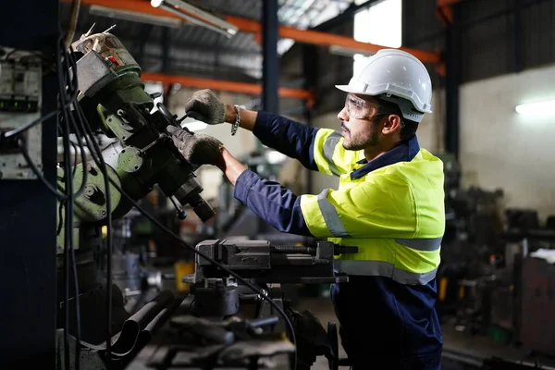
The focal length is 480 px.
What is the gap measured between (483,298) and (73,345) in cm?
396

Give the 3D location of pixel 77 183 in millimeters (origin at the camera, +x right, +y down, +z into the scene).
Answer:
(-614, -4, 1463)

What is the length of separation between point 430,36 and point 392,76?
22.3ft

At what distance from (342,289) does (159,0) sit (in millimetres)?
2650

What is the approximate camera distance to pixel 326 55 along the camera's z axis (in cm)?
1014

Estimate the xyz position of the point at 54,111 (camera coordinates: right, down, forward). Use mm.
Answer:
(-483, -159, 1032)

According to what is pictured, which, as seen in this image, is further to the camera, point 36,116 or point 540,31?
point 540,31

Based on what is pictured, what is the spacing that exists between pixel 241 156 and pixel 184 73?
4.23 meters

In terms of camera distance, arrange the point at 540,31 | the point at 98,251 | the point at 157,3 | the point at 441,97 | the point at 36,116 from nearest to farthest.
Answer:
the point at 36,116 → the point at 98,251 → the point at 157,3 → the point at 540,31 → the point at 441,97

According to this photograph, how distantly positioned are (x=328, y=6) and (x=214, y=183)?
16.5 feet

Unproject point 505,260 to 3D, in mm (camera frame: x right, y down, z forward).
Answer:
(2285, 755, 4781)

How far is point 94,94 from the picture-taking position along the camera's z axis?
149cm

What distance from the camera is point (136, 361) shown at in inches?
51.3

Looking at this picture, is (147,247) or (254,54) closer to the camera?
(147,247)

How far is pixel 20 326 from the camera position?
1080 millimetres

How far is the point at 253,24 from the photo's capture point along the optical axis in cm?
587

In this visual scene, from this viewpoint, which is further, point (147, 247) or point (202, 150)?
point (147, 247)

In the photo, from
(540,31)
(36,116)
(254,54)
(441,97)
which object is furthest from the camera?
(254,54)

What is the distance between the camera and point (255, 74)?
11.5m

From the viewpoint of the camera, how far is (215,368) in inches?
42.4

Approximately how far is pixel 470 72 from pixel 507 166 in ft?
5.24

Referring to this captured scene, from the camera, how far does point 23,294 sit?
108 centimetres

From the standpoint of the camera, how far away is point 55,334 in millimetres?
1106
